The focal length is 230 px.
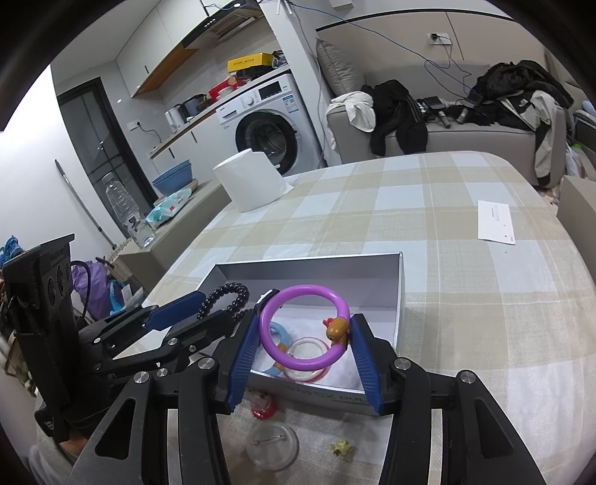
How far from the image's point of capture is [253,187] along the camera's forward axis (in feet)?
1.511

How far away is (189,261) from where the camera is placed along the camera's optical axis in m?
0.413

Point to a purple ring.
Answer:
(296, 292)

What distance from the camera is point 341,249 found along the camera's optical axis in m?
0.279

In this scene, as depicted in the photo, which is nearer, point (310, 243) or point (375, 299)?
point (375, 299)

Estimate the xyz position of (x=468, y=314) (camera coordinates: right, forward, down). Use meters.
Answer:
(0.136, 0.152, 0.046)

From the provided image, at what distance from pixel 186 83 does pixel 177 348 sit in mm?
2680

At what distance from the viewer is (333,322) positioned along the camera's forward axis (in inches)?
4.40

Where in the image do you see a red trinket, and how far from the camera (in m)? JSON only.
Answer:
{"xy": [263, 405], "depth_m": 0.149}

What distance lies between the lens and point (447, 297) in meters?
0.173

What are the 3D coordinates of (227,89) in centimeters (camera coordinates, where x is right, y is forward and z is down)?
(-55.5, 125.4, -122.3)

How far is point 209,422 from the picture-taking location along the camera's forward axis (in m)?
0.048

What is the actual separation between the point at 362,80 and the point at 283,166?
31.23 inches

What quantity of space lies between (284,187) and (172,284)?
0.313 meters

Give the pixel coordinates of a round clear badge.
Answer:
(272, 446)

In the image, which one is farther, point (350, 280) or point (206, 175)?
point (206, 175)

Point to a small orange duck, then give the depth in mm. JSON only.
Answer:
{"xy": [337, 328], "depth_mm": 109}

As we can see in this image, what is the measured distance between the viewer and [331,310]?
0.209 m

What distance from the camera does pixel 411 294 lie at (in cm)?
19.2

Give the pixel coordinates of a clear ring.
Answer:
[307,351]

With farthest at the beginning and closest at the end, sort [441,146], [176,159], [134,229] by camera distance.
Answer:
[176,159] > [441,146] > [134,229]

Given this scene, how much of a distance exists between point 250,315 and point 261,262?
0.095 metres
